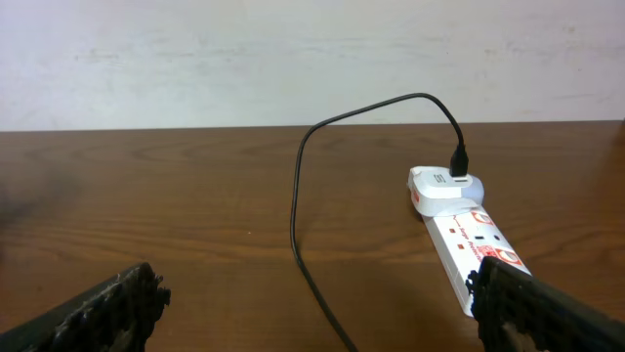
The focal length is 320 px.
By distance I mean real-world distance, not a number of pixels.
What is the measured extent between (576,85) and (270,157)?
0.565 meters

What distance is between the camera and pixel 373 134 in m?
0.559

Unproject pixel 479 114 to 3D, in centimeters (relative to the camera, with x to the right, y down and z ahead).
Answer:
(32.7, -11.4, 60.3)

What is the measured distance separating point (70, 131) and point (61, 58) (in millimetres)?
149

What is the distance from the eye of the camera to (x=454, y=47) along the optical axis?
54.1 cm

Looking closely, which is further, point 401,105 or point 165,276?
point 401,105

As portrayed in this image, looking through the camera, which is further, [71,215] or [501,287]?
[71,215]

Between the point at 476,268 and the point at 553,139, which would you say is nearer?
the point at 476,268

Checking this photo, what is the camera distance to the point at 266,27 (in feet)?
1.748

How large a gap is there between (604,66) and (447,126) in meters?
0.283

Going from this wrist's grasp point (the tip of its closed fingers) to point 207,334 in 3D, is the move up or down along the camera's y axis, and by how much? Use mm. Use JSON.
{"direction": "down", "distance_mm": 95}

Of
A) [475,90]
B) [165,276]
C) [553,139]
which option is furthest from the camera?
[475,90]

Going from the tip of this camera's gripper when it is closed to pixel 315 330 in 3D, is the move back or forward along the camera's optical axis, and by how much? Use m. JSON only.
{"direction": "forward", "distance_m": 0.160}

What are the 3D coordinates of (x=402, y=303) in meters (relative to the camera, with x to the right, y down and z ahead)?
(0.080, 0.111, 0.270)

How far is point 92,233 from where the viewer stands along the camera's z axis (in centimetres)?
37.1

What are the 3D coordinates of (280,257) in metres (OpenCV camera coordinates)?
(-0.029, 0.085, 0.323)

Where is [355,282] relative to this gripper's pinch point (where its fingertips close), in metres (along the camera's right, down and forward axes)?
(0.043, 0.065, 0.198)

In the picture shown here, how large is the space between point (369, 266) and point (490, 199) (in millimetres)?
192

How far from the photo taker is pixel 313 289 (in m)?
0.287

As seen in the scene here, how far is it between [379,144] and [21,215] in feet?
1.688

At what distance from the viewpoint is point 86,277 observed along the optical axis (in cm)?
31.4

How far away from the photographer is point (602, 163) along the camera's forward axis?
0.437 meters

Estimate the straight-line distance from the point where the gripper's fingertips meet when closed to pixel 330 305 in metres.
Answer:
0.196

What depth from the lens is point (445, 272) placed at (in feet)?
0.971

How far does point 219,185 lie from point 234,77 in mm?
233

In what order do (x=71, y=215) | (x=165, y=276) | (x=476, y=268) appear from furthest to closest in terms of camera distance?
1. (x=71, y=215)
2. (x=165, y=276)
3. (x=476, y=268)

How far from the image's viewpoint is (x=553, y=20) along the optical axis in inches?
20.20
